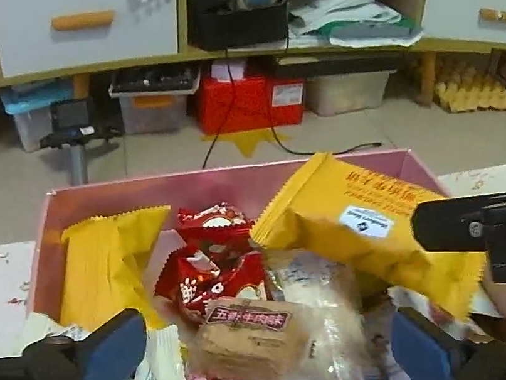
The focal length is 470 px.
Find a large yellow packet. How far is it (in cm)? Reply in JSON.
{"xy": [336, 209], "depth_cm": 21.8}
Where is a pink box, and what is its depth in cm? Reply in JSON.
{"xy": [245, 186], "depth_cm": 30.8}
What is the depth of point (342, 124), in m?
1.09
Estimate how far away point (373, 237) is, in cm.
20.4
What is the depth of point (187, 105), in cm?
106.9
